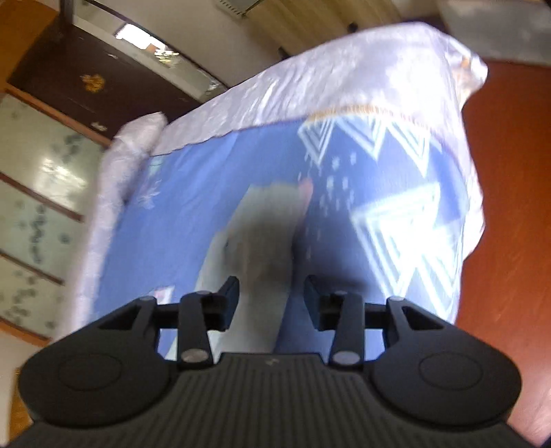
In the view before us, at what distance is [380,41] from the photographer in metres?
0.23

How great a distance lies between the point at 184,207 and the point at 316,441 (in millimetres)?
445

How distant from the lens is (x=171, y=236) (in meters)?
0.44

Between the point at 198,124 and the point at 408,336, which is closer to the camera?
the point at 408,336

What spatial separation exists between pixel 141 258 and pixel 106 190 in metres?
0.50

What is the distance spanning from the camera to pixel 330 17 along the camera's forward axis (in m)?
0.68

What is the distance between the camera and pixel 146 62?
226.6 centimetres

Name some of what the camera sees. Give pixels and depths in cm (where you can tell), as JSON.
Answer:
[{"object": "reddish-brown floor", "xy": [510, 221]}, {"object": "blanket", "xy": [214, 193], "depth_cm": 37.8}, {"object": "pants", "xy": [255, 237]}, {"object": "shiny white cover", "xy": [344, 82]}]

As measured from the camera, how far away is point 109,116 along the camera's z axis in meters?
2.01

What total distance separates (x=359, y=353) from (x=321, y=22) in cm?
103.4

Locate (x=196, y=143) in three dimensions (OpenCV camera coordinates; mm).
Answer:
(-173, -190, 554)

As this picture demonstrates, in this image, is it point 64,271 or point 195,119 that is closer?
point 195,119

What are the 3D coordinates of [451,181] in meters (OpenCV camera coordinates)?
(0.136, -0.033, 0.158)

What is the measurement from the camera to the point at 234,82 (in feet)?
6.67

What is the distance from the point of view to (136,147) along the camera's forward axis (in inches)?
34.29

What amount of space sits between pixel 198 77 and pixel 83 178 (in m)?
1.69

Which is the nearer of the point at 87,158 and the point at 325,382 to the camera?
the point at 325,382

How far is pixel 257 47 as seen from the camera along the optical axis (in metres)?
1.49
